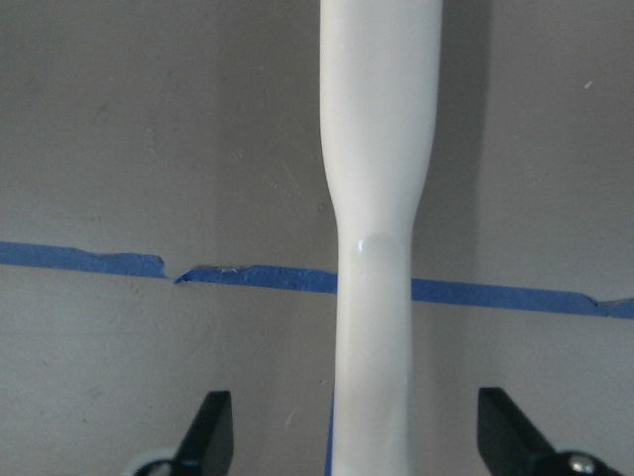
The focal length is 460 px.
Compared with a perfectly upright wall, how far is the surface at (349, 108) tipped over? 81 degrees
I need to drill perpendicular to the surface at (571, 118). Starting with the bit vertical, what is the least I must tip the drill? 0 degrees
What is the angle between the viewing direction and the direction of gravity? 4 degrees
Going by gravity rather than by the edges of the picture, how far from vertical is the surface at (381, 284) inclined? 71 degrees
